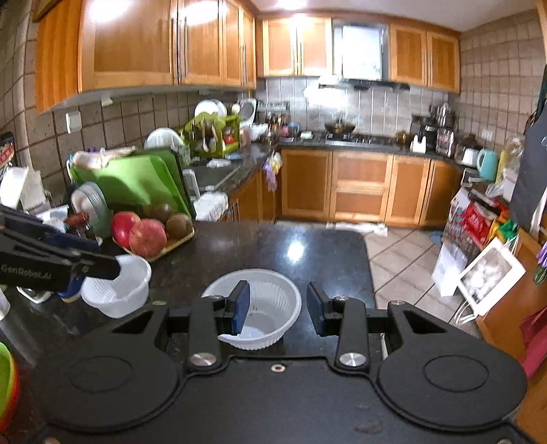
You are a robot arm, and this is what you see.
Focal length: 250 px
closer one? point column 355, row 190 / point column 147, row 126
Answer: Point column 147, row 126.
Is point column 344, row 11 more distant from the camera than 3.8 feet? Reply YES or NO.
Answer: YES.
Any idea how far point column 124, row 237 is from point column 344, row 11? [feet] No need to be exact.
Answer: 9 feet.
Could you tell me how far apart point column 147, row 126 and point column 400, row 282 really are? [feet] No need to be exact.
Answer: 7 feet.
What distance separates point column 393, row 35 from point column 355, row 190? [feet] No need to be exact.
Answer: 6 feet.
